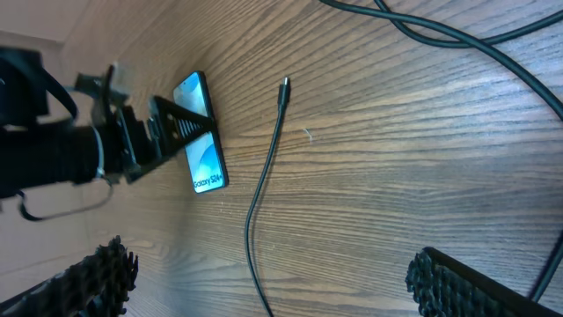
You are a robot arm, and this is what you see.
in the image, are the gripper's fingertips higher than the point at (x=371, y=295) Yes
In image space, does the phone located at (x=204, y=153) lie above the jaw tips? Yes
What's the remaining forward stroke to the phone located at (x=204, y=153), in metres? 0.273 metres
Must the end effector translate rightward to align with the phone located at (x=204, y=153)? No
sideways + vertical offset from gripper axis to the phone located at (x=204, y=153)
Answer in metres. Left 0.100 metres; down 0.081 metres
